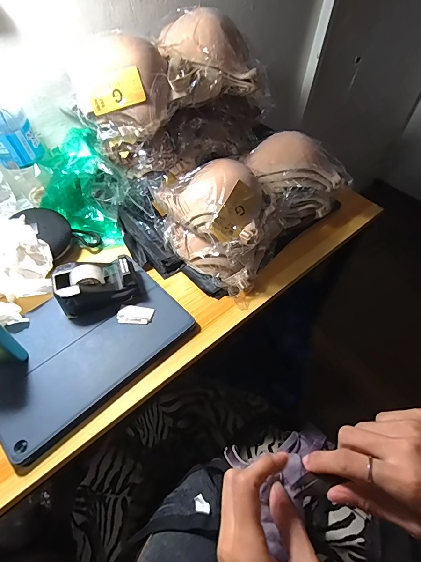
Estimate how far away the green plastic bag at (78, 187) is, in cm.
50.0
